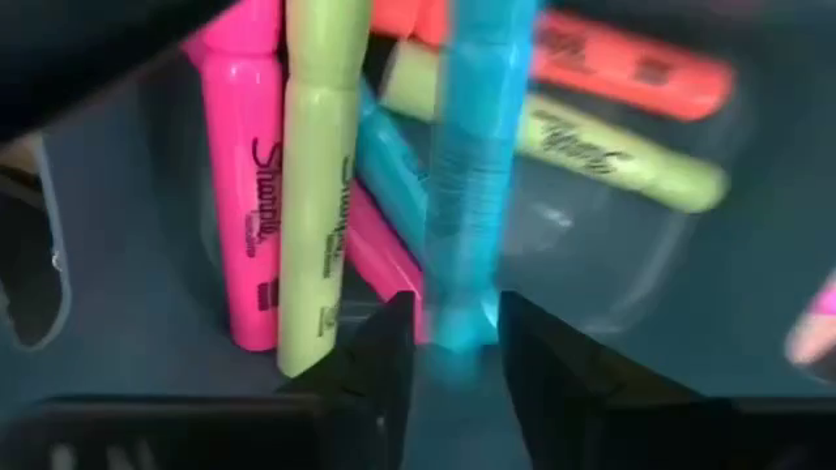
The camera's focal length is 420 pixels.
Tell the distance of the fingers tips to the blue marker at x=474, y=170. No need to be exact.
~0.04 m.

